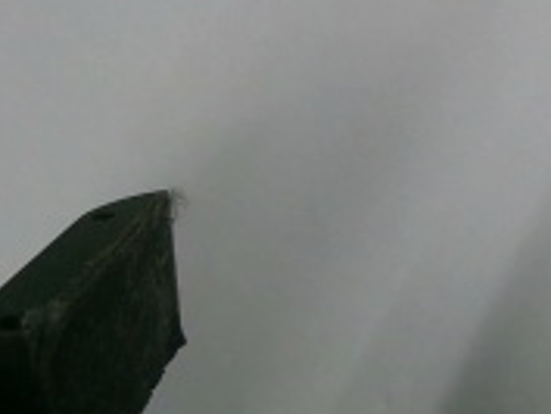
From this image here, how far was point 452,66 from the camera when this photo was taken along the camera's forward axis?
16.8 cm

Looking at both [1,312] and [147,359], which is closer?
[1,312]

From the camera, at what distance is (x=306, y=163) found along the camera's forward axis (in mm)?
165

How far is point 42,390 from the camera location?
0.069 meters

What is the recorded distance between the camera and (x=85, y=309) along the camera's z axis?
76mm

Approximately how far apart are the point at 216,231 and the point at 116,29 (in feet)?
0.208

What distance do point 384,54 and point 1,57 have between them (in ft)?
0.327

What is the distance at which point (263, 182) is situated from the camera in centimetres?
16.5

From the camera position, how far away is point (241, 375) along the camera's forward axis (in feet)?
0.497

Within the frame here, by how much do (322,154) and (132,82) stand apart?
53 mm

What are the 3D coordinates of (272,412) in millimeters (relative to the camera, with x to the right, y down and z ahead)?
(0, 44, 148)

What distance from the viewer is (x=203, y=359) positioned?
0.504ft

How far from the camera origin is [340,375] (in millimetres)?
148

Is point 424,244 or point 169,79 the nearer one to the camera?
point 424,244

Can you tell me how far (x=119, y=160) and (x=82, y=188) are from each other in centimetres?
1.1

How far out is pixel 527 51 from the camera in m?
0.167

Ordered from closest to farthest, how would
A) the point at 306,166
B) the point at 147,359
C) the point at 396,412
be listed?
the point at 147,359 < the point at 396,412 < the point at 306,166

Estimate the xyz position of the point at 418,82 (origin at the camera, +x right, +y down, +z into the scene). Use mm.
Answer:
(36, -32, 168)

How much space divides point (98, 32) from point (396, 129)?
0.273ft

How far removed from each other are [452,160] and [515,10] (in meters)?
0.047

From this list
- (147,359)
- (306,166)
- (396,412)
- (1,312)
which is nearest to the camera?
(1,312)

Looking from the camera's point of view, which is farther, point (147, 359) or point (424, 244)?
point (424, 244)

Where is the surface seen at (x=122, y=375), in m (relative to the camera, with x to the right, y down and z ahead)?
(-0.018, 0.020, 0.086)
